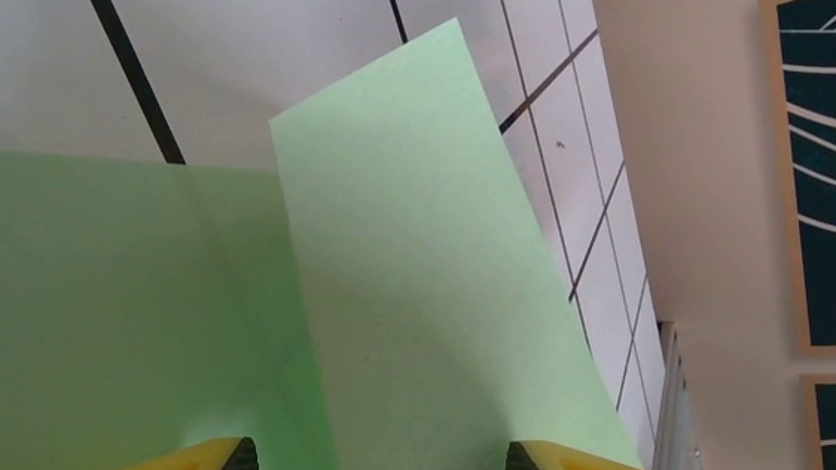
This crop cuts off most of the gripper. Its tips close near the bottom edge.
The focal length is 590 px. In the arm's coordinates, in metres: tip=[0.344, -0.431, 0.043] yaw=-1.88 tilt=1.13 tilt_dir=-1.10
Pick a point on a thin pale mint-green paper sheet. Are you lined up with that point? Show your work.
Thin pale mint-green paper sheet: pixel (454, 353)
Going straight down, the gripper lands at: (382, 466)
Gap right in the image ≈ 0.002 m
Gap up in the image ≈ 0.017 m
Image right, in the arm's axes = (cos(yaw), sin(yaw)) = (cos(-1.88), sin(-1.88)) = (-0.304, -0.953)
Image up, in the arm's axes = (-sin(yaw), cos(yaw)) = (0.953, -0.304)
Move = gap right × image right + gap up × image up = 0.002 × (-0.304, -0.953) + 0.017 × (0.953, -0.304) = (0.016, -0.007) m
Target = tip + move = (0.344, -0.431) + (0.016, -0.007) = (0.360, -0.438) m
Length of the move = √(0.016² + (-0.007)²) = 0.017 m
Lined up (within 0.02 m)? 0.017 < 0.02, so yes
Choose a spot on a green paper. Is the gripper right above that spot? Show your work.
Green paper: pixel (103, 311)
Going straight down, the gripper lands at: (382, 466)
Gap right in the image ≈ -0.031 m
Gap up in the image ≈ 0.024 m
Image right, in the arm's axes = (cos(yaw), sin(yaw)) = (cos(-1.88), sin(-1.88)) = (-0.304, -0.953)
Image up, in the arm's axes = (-sin(yaw), cos(yaw)) = (0.953, -0.304)
Move = gap right × image right + gap up × image up = -0.031 × (-0.304, -0.953) + 0.024 × (0.953, -0.304) = (0.032, 0.022) m
Target = tip + move = (0.344, -0.431) + (0.032, 0.022) = (0.376, -0.409) m
Length of the move = √(0.032² + 0.022²) = 0.039 m
Lined up (within 0.02 m)? 0.039 ≥ 0.02, so no
